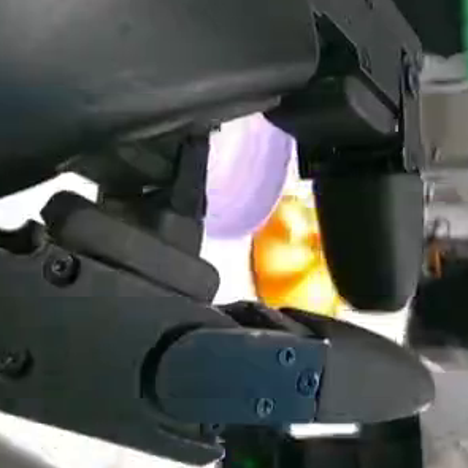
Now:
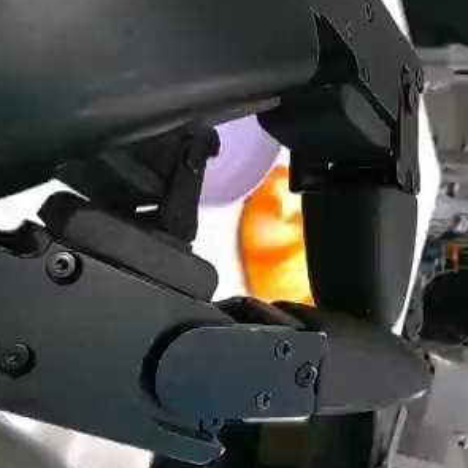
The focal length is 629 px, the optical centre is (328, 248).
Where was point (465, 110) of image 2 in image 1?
[433, 118]
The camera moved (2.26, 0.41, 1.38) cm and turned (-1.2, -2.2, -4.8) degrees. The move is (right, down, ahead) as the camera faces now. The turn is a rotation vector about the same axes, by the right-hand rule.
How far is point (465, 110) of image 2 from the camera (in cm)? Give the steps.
Same point in image 1: (433, 118)
Lens distortion: small
With the camera's turn undone = (433, 118) rotated by (1.2, 2.2, 4.8) degrees = (470, 114)
Parallax in x = 470 - 465 = 5 px, too small to triangulate
Depth ≈ 298.8 cm
